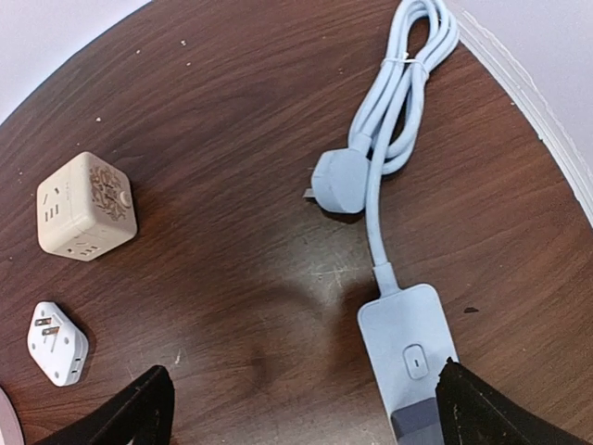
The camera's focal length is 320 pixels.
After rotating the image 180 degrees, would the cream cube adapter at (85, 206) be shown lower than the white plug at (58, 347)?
yes
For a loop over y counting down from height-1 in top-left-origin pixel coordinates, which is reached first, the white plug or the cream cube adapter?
the white plug
